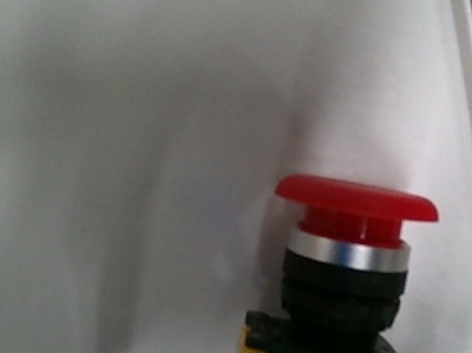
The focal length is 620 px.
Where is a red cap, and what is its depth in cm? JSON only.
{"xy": [356, 213], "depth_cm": 13.9}
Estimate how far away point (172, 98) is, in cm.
16.2
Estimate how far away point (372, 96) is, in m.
0.17
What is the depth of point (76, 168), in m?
0.16
